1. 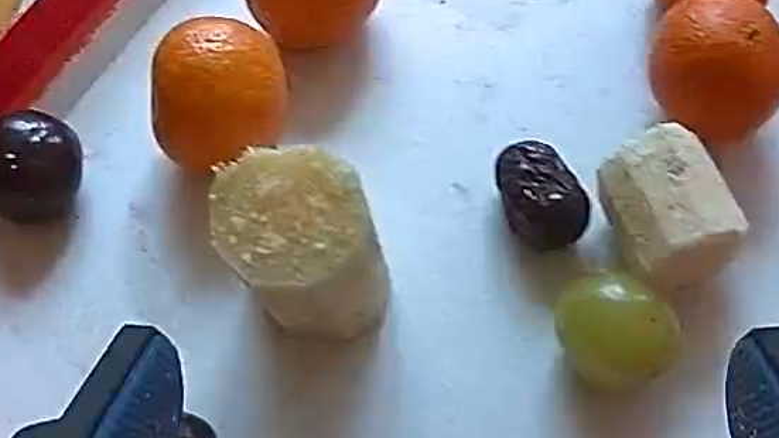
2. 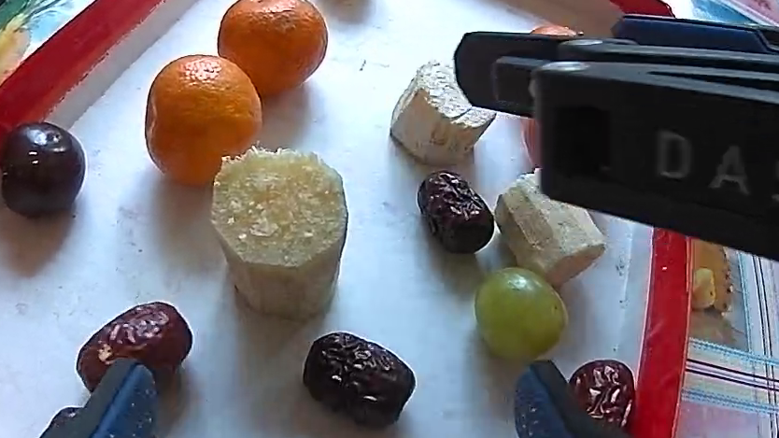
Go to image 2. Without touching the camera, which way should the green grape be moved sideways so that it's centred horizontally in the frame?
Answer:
Left
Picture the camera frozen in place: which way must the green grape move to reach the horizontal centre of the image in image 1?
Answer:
Left
